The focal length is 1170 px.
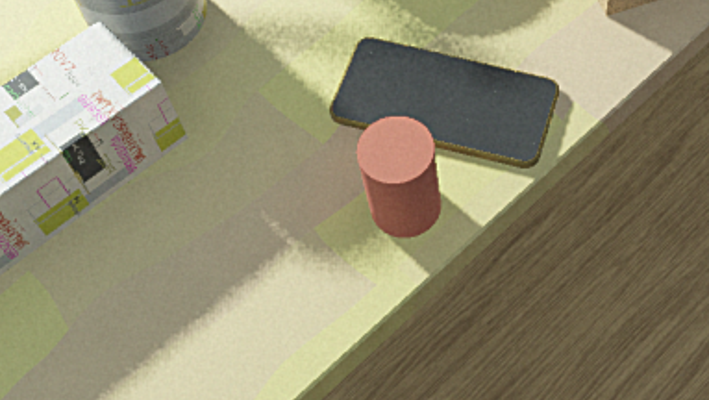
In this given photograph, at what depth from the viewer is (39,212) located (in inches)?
29.19

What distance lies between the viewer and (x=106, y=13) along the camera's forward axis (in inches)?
30.33

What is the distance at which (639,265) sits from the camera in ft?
5.486

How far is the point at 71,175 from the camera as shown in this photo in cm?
73.6
